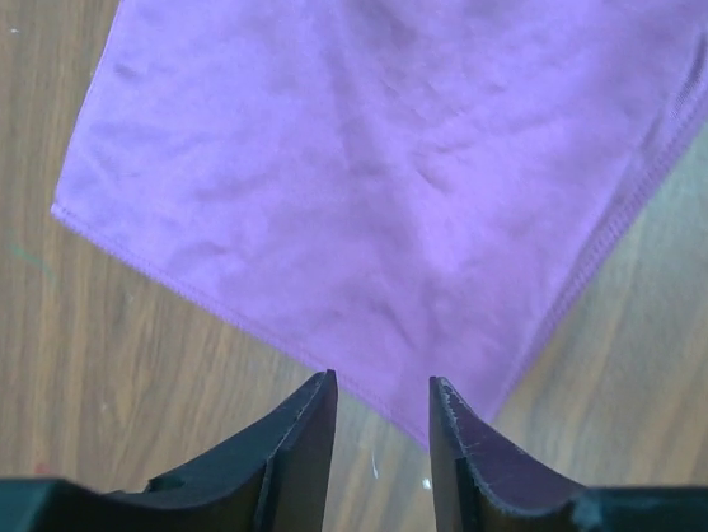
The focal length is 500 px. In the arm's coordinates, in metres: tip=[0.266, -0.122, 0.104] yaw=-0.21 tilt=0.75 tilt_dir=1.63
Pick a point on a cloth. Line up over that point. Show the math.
Cloth: at (388, 182)
Where the gripper would land: (431, 333)
Offset right in the picture ≈ -0.021 m
Offset up in the picture ≈ 0.069 m
Picture right, in the arm's axes = (cos(yaw), sin(yaw)) = (cos(-0.21), sin(-0.21)) = (0.978, -0.208)
Picture up, in the arm's axes = (-sin(yaw), cos(yaw)) = (0.208, 0.978)
Move = offset right × picture right + offset up × picture up = -0.021 × (0.978, -0.208) + 0.069 × (0.208, 0.978) = (-0.006, 0.072) m
New position = tip + move = (0.266, -0.122) + (-0.006, 0.072) = (0.260, -0.050) m
Length of the move = √((-0.006)² + 0.072²) = 0.072 m
Already lined up (within 0.02 m)? 0.072 ≥ 0.02, so no
